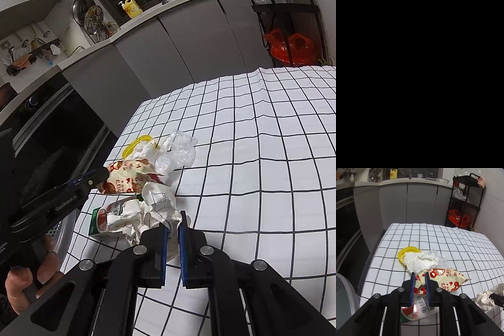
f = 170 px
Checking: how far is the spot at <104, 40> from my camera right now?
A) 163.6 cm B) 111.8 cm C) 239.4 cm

B

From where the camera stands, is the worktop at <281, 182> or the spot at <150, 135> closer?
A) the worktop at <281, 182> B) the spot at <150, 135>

A

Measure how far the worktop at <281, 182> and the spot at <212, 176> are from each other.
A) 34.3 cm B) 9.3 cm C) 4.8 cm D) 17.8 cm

B

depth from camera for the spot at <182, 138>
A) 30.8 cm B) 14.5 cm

A

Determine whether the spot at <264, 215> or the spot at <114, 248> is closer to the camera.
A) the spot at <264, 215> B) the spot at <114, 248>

A

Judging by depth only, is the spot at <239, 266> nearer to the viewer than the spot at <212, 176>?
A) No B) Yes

B

